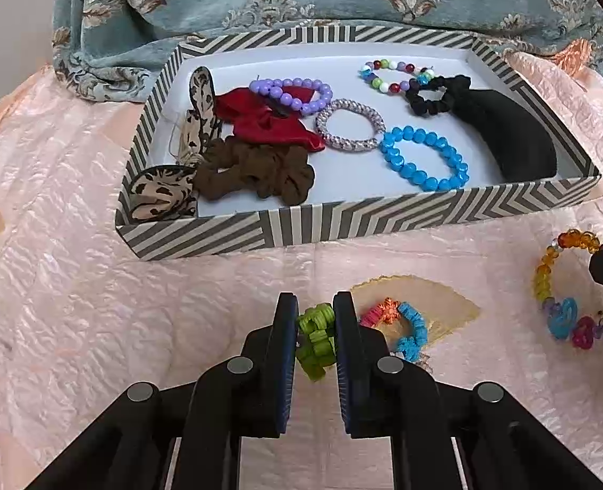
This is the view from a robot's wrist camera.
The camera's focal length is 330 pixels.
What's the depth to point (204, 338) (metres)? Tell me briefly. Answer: The camera sees point (204, 338) at a depth of 0.152 m.
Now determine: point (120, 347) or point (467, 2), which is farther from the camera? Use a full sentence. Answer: Between point (467, 2) and point (120, 347), the one that lies farther from the camera is point (467, 2).
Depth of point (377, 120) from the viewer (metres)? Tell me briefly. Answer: Measured from the camera, point (377, 120) is 0.232 m away.
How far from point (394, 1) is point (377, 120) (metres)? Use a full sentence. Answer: Measured point to point, point (377, 120) and point (394, 1) are 0.207 m apart.
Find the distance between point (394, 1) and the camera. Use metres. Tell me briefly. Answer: The camera sees point (394, 1) at a depth of 0.295 m.
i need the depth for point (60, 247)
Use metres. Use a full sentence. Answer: As far as I can tell, point (60, 247) is 0.172 m from the camera.
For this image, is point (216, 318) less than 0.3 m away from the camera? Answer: yep
